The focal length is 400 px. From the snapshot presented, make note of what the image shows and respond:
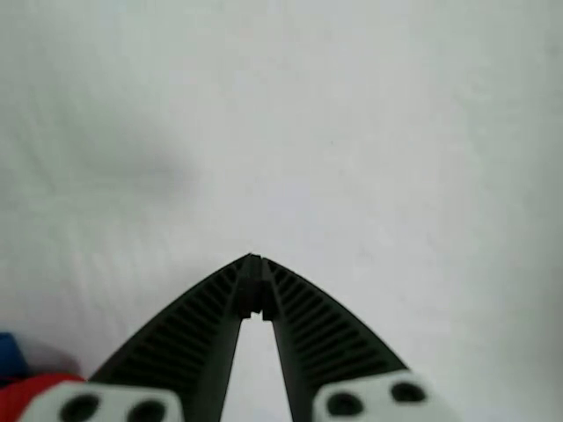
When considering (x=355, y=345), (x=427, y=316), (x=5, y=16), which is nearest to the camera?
(x=355, y=345)

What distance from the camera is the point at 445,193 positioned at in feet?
0.535

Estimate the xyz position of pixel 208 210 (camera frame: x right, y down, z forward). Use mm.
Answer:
(-31, -1, 168)

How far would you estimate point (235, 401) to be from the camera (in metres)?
0.201

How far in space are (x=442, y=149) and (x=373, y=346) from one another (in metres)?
0.098

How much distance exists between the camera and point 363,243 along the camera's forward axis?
0.560ft

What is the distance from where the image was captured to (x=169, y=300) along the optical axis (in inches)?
7.18

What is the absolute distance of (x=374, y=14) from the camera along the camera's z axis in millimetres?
143

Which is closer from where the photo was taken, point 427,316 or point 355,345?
point 355,345

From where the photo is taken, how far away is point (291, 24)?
0.144 meters

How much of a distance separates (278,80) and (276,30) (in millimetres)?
17

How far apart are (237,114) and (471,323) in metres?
0.140

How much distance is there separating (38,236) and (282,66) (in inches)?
4.97

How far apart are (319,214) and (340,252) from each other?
0.78 inches

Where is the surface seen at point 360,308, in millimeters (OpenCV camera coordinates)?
(36, 44, 181)

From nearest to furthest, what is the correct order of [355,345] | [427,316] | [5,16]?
[355,345]
[5,16]
[427,316]

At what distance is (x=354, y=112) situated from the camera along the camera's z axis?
15.3 cm

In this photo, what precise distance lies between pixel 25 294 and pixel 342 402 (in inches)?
6.61

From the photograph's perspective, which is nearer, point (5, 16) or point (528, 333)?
point (5, 16)

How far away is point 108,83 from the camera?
0.151 metres

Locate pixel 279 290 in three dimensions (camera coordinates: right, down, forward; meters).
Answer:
(-0.001, 0.022, 0.111)

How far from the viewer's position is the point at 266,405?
0.661 ft

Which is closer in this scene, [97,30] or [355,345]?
[355,345]
